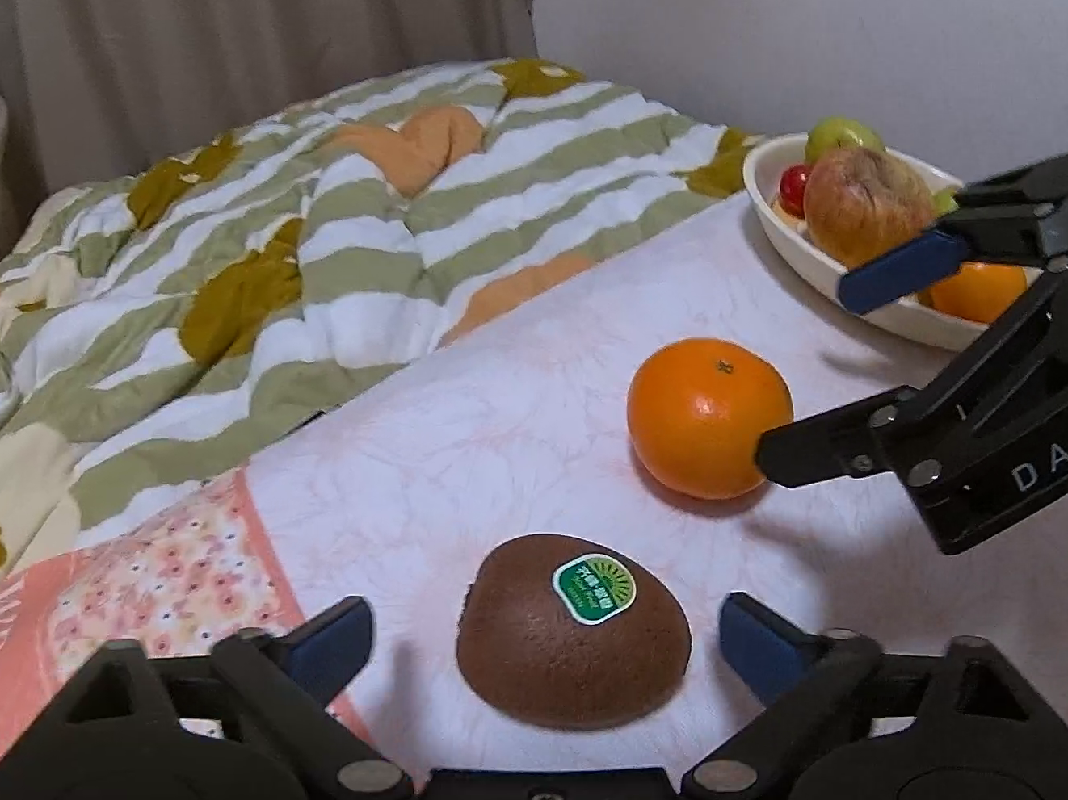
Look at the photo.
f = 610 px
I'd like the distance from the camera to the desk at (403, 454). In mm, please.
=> 226 mm
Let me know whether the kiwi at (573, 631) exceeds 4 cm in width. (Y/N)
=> Y
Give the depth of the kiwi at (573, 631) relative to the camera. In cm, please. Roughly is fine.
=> 14 cm
